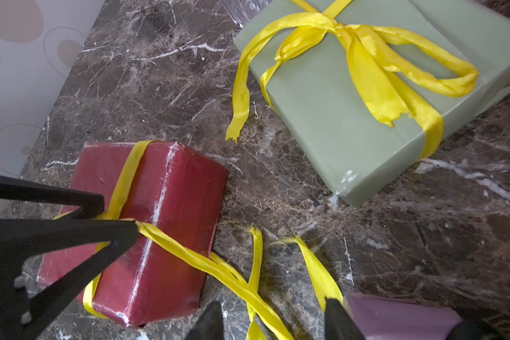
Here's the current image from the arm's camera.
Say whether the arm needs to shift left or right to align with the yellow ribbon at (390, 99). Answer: right
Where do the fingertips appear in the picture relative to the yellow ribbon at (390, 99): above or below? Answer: below
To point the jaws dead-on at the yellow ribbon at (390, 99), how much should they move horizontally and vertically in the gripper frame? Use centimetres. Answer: 6.9 right, 6.6 up
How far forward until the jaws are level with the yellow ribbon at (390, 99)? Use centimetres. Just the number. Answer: 8.1
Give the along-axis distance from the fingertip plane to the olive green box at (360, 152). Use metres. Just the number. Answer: 0.074
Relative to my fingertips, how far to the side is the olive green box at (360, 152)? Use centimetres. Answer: 5.4 right
